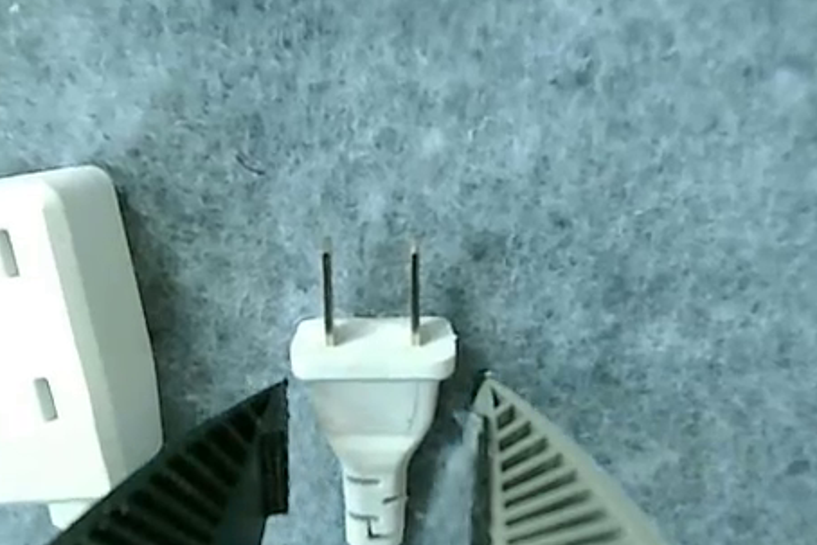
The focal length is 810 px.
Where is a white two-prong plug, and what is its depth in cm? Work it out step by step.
Pixel: (375, 358)
Opposite edges: (293, 371), (433, 413)
Apparent span = √((433 - 293)² + (413 - 371)²) = 146 px
Real span ≈ 2.2 cm
Depth = focal length × real span / apparent span = 810 × 2.2 / 146 = 12.2 cm
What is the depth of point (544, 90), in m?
0.116
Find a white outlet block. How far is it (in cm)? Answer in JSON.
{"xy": [17, 333], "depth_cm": 11.4}
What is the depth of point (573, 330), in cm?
12.5
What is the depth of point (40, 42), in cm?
12.2
